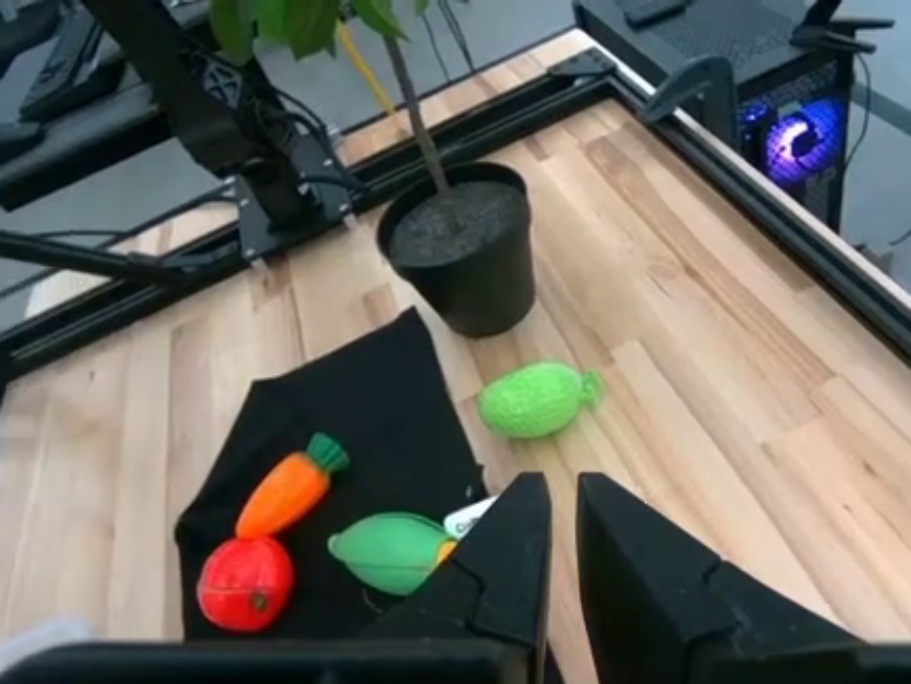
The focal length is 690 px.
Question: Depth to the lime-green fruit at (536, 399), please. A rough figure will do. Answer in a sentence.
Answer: The lime-green fruit at (536, 399) appears at a camera distance of 0.45 m.

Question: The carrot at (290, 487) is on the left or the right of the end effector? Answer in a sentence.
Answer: In this image, the carrot at (290, 487) sits on the gripper's left.

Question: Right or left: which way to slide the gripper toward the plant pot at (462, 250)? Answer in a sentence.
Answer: Relative to my fingers, the plant pot at (462, 250) is on my left.

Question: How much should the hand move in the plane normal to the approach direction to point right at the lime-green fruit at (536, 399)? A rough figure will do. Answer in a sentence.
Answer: Move the gripper 0.01 m to the right and 0.11 m down.

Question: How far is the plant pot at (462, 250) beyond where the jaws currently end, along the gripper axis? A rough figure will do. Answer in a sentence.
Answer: Counting only the direction the gripper points, the plant pot at (462, 250) is ahead of the jaw tips by 0.39 m.

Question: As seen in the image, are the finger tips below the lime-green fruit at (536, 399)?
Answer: Yes.

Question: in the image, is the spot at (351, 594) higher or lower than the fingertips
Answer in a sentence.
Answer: The spot at (351, 594) is lower in the image.

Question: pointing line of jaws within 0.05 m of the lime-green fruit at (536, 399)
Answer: no

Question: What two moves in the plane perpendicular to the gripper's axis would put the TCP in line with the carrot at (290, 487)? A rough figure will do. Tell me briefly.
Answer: It's 0.16 m to the left and 0.18 m down.

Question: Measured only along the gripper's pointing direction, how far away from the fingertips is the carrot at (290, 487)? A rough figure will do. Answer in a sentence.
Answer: Moving straight along its axis, the tool tip reaches the level of the carrot at (290, 487) after 0.32 m.

